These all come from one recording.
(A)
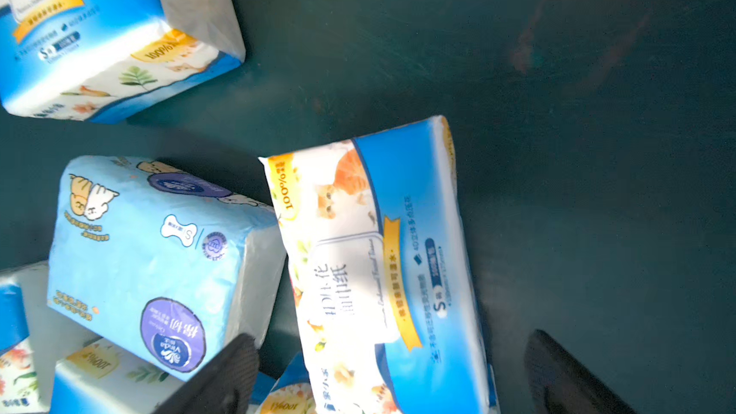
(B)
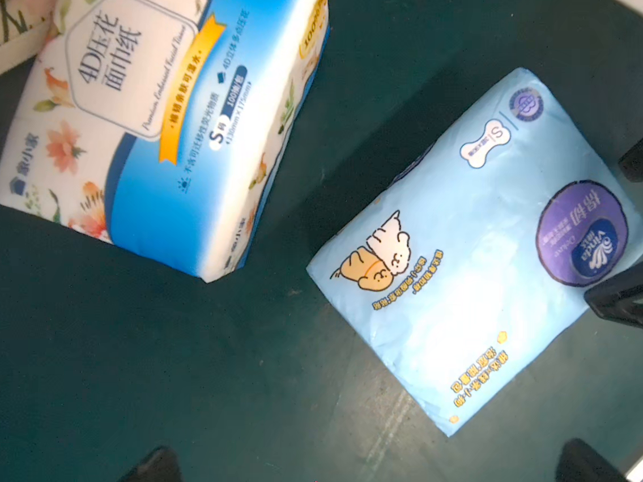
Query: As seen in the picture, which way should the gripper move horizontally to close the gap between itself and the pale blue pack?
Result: Right
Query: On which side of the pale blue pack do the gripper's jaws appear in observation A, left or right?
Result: Right
